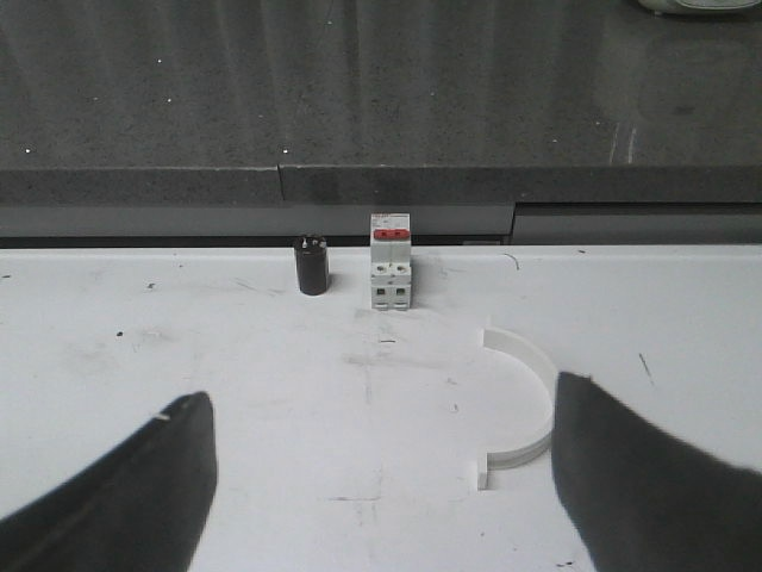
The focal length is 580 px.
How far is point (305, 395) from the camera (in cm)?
46.0
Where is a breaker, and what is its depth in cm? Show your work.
Location: (389, 229)
Opposite edges: (391, 213), (391, 308)
Size in the image = 308 - 213 = 95 px
Real size: about 8.4 cm
Depth = focal length * real size / size in the image = 580 * 8.4 / 95 = 51.3 cm
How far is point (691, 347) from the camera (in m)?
0.491
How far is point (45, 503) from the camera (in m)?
0.077
